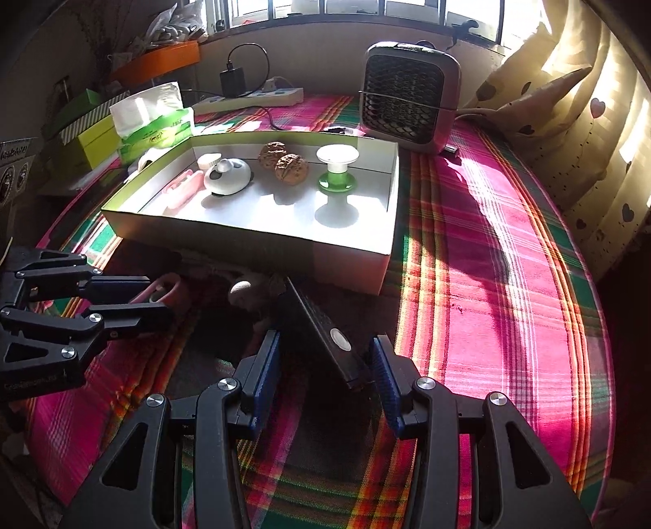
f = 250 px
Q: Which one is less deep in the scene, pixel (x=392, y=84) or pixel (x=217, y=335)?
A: pixel (x=217, y=335)
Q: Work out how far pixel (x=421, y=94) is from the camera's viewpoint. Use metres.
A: 0.201
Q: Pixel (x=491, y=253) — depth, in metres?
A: 0.164
